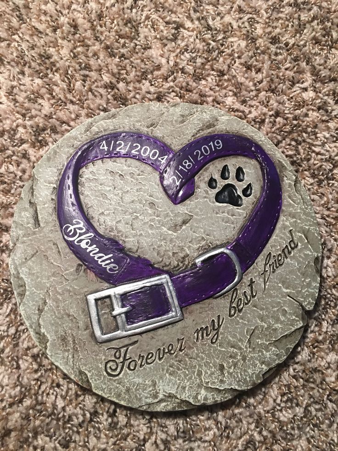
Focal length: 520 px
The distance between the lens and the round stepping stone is 42 centimeters.
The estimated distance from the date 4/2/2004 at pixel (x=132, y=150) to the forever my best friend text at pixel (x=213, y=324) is 16 centimeters.
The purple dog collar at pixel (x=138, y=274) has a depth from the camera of 42 centimeters.
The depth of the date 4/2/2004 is 44 centimeters.
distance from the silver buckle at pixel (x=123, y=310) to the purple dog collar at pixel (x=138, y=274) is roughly 3 centimeters
